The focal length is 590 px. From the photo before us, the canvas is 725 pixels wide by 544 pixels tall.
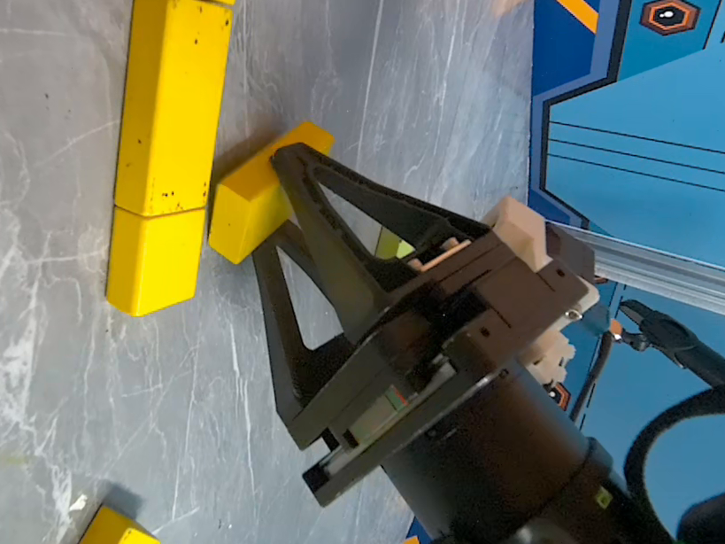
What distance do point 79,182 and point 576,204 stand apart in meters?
0.859

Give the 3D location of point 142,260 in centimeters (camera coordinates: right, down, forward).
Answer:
(-6.8, -0.3, 17.2)

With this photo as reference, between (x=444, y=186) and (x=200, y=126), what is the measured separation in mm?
345

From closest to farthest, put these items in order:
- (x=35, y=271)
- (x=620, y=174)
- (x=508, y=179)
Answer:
(x=35, y=271), (x=508, y=179), (x=620, y=174)

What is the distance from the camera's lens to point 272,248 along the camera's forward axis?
0.238 m

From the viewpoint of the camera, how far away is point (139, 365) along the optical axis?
207 mm

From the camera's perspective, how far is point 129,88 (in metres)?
0.160

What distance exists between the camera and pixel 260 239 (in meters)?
0.233

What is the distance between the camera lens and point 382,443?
18.9 centimetres

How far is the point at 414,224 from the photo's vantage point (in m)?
0.238

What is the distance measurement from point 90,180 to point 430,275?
0.357 ft

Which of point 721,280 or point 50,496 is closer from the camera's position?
point 50,496

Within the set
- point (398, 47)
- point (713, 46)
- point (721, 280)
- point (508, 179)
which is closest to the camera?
point (398, 47)

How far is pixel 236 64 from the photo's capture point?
8.13 inches

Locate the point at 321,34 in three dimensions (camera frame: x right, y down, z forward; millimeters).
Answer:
(-19, -97, 254)

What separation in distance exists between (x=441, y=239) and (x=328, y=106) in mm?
91

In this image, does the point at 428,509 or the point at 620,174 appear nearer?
the point at 428,509

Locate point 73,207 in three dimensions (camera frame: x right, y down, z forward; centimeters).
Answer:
(-8.3, -1.7, 15.7)

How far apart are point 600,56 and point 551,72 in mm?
56

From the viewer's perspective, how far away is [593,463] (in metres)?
0.205

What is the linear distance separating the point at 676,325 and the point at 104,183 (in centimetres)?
77.4

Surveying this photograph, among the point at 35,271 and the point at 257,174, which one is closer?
the point at 35,271

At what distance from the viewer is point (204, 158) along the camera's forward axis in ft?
0.598
